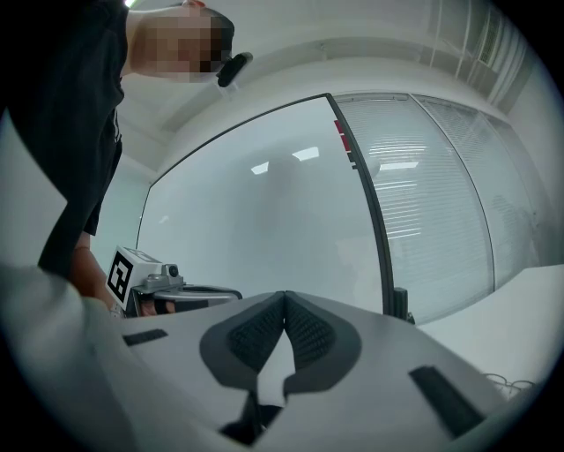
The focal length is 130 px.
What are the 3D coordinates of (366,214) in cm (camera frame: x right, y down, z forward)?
(14.7, -1.7, 21.4)

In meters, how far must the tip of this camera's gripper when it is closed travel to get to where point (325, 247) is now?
0.148

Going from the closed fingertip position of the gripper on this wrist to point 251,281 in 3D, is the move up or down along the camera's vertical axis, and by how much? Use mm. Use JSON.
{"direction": "down", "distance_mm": 67}

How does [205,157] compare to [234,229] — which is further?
[205,157]

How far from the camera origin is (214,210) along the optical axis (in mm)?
357

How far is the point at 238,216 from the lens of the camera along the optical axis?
0.319m

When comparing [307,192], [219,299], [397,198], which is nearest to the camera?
[219,299]

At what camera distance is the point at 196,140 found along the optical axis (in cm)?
123.7

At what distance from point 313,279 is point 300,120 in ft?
1.362

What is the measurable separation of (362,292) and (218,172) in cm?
49.4

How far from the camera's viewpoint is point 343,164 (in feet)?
0.824

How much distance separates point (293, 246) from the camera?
251mm

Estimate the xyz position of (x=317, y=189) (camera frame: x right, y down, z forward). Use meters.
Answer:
(0.070, -0.072, 0.260)

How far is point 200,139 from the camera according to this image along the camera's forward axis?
1.215 metres

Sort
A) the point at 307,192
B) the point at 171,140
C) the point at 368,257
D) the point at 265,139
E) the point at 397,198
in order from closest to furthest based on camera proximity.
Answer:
1. the point at 368,257
2. the point at 307,192
3. the point at 265,139
4. the point at 397,198
5. the point at 171,140

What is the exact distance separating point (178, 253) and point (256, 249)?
31.9 cm

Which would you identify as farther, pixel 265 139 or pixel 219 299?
pixel 265 139

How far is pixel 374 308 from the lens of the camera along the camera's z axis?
173 millimetres

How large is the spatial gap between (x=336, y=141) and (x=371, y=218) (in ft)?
0.644

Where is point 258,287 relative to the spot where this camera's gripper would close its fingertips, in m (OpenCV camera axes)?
(-0.044, 0.076, 0.150)

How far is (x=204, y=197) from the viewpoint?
15.34 inches

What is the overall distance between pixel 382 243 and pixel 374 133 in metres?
0.799

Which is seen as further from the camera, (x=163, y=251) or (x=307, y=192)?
(x=163, y=251)

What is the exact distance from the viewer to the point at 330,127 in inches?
11.22

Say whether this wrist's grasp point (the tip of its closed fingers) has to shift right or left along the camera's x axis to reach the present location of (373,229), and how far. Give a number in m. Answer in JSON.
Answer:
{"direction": "right", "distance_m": 0.163}

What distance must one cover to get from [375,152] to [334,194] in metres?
0.608

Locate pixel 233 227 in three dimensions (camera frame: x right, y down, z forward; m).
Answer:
(-0.124, 0.006, 0.318)
